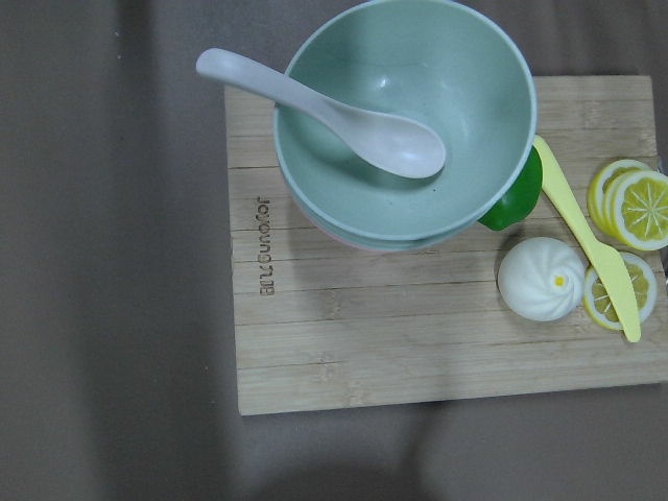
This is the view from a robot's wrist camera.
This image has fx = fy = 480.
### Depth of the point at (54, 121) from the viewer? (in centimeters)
34.7

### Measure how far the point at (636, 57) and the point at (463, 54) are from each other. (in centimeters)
20.7

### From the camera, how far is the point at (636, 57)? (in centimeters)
38.5

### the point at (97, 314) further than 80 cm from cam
No.

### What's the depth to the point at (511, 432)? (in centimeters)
36.4

